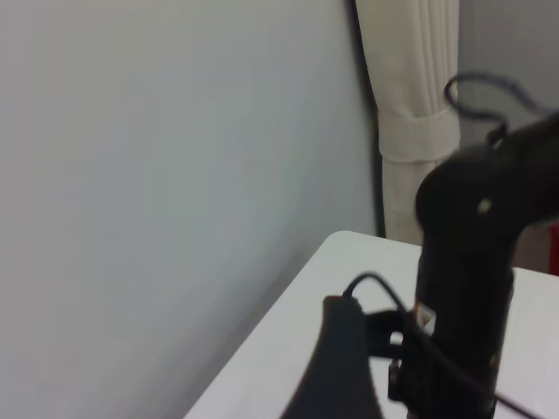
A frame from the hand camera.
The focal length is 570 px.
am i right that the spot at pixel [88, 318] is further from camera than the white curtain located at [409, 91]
no
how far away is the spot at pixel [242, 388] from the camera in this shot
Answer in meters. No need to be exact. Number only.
0.72
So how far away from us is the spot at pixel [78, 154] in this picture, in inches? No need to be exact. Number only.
23
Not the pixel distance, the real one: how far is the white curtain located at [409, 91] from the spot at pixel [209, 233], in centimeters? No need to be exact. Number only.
42
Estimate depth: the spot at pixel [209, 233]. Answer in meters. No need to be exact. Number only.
0.76
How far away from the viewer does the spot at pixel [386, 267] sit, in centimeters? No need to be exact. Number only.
81
